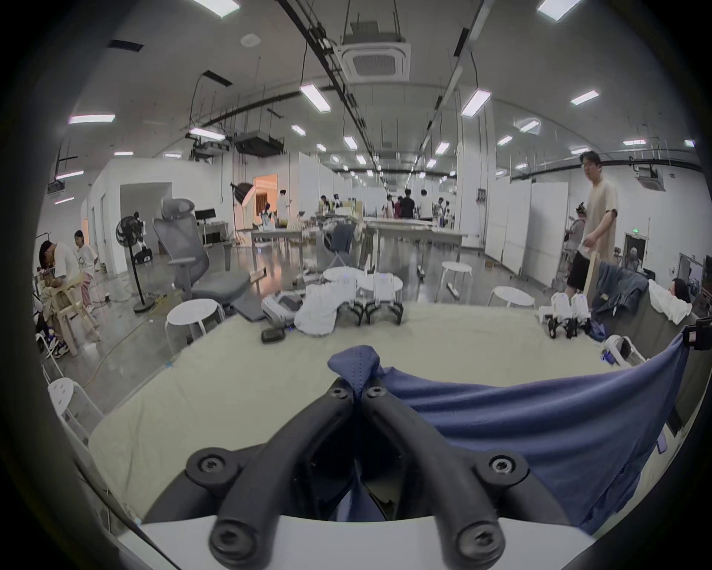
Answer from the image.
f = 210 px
Does the camera see point (259, 405) from a shorter distance than point (506, 326)? Yes or no? -> Yes
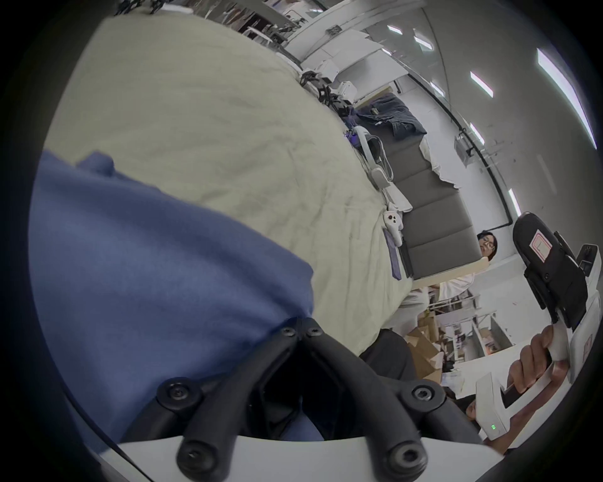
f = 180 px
Does the camera see point (221, 121) from a shorter distance than point (379, 302)? Yes or no? -> Yes
